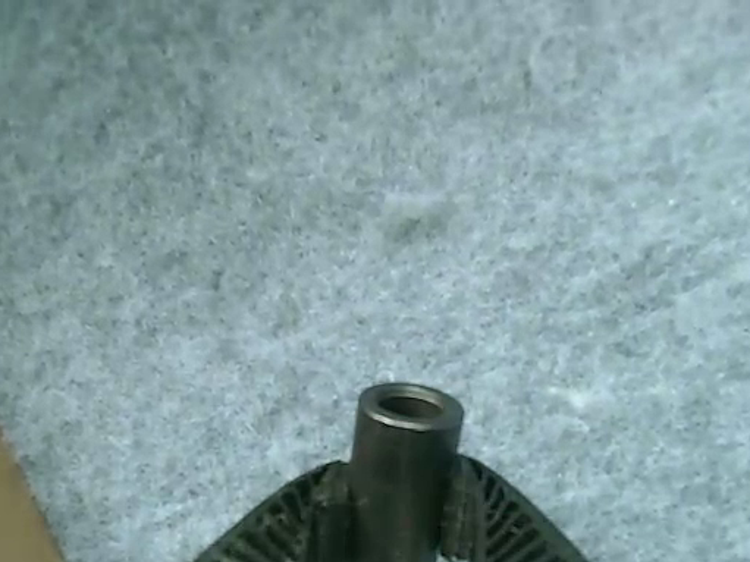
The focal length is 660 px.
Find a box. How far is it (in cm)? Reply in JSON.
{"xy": [3, 550], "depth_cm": 15.7}
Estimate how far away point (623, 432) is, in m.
0.14
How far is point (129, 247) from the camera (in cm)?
17.4
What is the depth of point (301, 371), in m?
0.16
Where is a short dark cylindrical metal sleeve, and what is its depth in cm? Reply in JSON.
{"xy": [408, 426], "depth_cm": 10.8}
